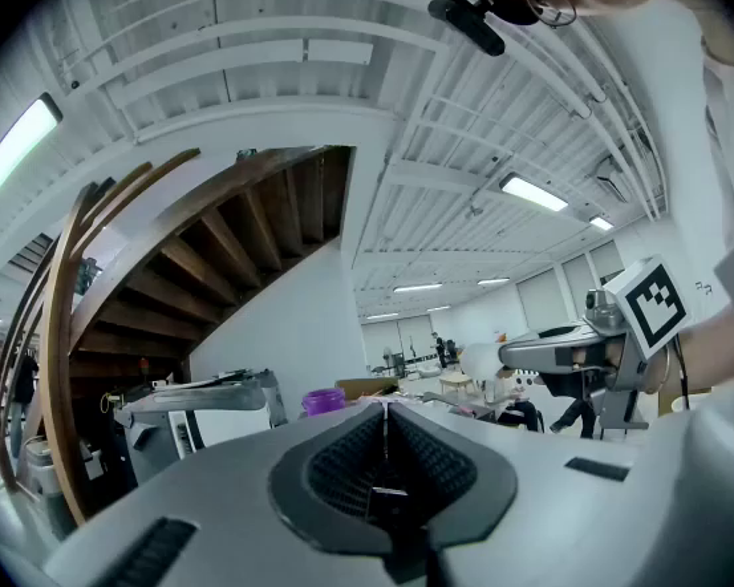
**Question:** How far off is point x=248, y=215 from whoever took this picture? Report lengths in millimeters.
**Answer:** It's 1203 millimeters away.

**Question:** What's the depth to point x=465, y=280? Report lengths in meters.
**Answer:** Somewhere near 4.677 meters.

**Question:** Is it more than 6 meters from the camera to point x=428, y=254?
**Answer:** No

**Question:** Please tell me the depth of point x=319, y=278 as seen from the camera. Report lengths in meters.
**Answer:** I'd estimate 2.291 meters.

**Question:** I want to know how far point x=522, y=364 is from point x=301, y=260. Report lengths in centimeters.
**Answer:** Best guess: 223.7 centimeters.

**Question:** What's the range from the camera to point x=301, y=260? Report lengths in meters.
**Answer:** The depth is 2.175 meters.

